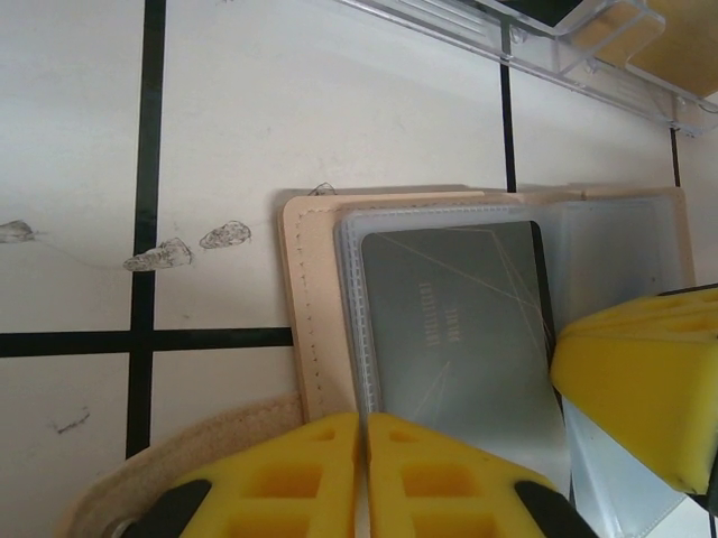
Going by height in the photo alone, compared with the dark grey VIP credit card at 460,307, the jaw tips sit lower.
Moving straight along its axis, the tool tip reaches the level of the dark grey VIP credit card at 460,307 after 2.4 cm.
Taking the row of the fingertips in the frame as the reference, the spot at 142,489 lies below it.
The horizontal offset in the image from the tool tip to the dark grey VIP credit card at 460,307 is 2.3 cm right.
